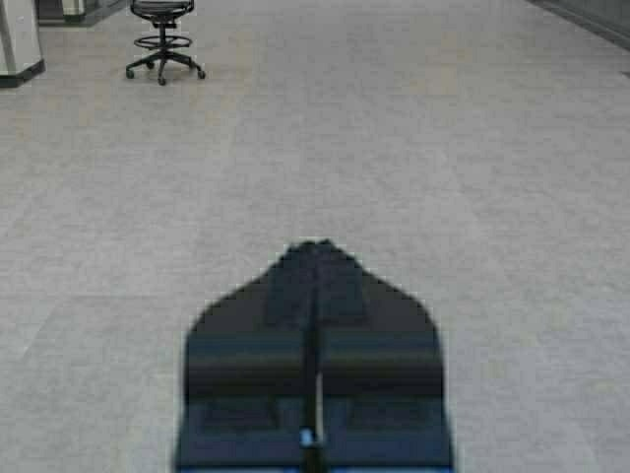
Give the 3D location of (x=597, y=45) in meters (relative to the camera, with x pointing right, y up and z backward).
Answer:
(2.601, 1.800, -6.482)

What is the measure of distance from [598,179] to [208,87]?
281.6cm

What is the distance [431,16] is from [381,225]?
5768 millimetres

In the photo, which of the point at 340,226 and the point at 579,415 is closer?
the point at 579,415

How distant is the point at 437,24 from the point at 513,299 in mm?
5742

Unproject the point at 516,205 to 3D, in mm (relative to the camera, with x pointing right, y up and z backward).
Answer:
(805, 78, -2943)

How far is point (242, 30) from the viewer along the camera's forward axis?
6734mm

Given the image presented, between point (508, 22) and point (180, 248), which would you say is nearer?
point (180, 248)

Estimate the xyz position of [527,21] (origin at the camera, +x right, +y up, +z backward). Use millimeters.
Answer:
(2237, 2428, -7677)

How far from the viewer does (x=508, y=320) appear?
2125mm

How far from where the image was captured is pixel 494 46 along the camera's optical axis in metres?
6.281

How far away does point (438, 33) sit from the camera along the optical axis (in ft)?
22.309

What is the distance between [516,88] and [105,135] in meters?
2.977

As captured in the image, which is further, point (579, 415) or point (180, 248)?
point (180, 248)

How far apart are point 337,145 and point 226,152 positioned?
2.027 ft

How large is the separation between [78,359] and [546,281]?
162.1cm

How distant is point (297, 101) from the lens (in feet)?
14.407

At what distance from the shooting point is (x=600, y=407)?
1780 mm

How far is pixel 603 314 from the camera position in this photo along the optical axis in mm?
2178

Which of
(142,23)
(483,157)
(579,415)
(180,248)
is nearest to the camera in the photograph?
(579,415)

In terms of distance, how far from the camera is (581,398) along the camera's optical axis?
1805mm

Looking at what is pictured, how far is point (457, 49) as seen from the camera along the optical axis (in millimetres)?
6077

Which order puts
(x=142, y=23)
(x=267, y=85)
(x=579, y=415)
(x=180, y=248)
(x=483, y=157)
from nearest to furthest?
(x=579, y=415)
(x=180, y=248)
(x=483, y=157)
(x=267, y=85)
(x=142, y=23)
